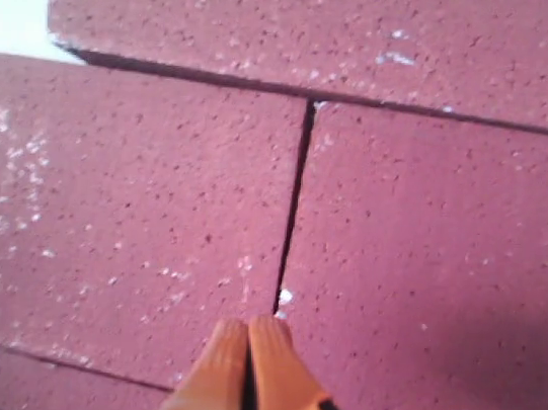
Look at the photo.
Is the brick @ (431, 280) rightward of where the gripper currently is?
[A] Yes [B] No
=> A
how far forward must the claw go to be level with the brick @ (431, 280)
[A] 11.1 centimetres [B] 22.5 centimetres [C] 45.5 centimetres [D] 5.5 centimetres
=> D
